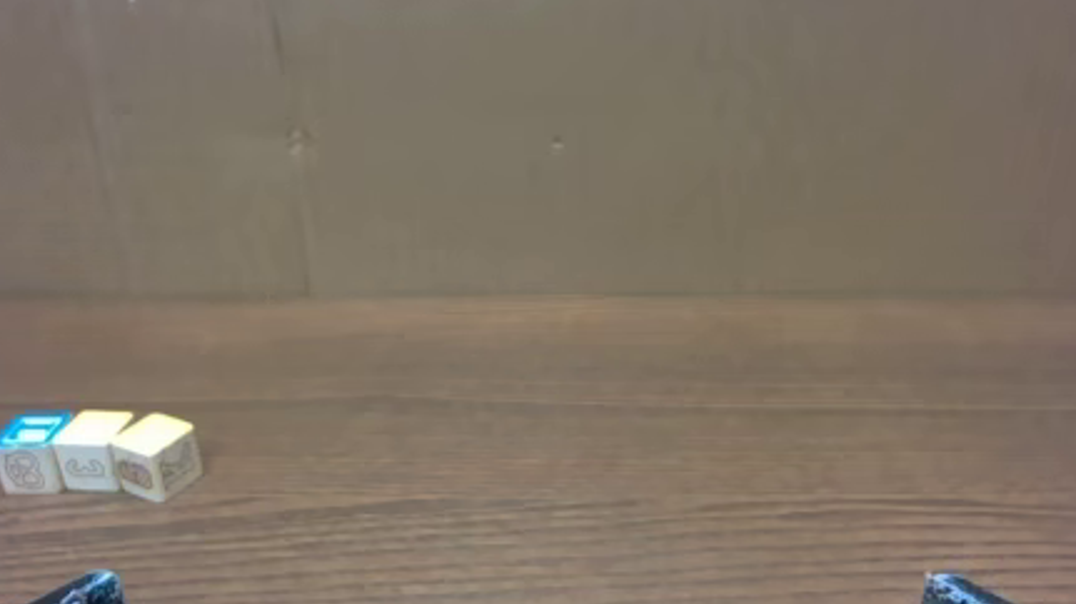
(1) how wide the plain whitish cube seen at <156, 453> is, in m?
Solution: About 0.040m.
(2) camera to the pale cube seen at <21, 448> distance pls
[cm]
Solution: 40.7cm.
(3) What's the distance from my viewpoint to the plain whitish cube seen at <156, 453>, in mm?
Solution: That's 400mm.
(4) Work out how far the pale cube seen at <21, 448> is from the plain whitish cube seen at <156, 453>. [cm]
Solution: Somewhere around 7.2cm.
